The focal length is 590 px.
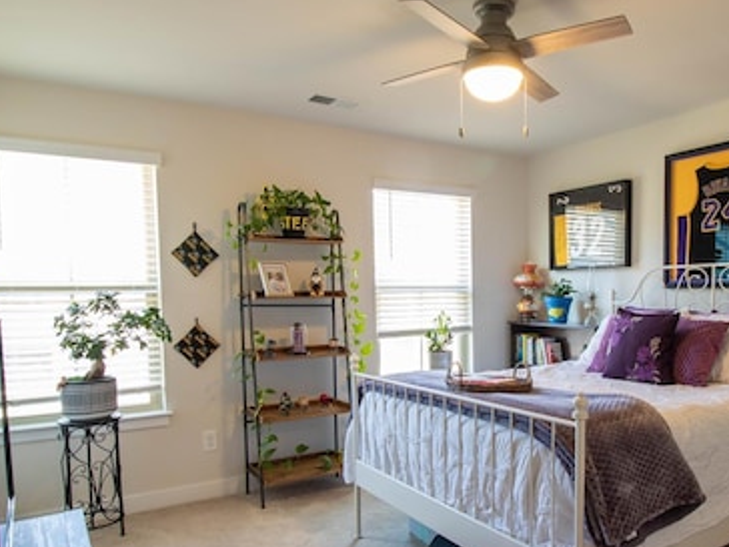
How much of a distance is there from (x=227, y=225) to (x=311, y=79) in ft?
3.74

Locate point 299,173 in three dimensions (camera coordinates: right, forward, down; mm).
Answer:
(-416, 4314, -675)

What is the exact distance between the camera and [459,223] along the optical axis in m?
4.92

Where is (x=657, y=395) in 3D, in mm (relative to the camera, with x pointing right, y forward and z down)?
(1395, 2603, 577)

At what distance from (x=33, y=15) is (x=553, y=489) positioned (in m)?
2.85

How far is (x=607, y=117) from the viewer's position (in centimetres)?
396

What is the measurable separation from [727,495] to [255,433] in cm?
294

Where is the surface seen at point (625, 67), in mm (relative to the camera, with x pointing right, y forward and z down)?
(1382, 3062, -1080)

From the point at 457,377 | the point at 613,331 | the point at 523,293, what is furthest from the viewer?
the point at 523,293

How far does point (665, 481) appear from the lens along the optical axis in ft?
6.13

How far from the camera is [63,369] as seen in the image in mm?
3704

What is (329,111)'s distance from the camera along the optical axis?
13.3 ft

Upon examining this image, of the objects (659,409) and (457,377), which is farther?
(457,377)

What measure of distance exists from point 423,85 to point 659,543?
2655 mm

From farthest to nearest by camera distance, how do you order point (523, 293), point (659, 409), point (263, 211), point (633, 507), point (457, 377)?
point (523, 293) → point (263, 211) → point (457, 377) → point (659, 409) → point (633, 507)

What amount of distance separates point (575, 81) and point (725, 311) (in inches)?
66.9

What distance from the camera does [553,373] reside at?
3323 mm

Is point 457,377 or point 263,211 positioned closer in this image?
point 457,377

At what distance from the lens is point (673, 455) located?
75.9 inches

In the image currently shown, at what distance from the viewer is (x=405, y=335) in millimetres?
4657

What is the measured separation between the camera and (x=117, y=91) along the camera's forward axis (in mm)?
3845

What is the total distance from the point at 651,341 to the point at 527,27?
1716mm

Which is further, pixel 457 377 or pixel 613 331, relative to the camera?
pixel 613 331
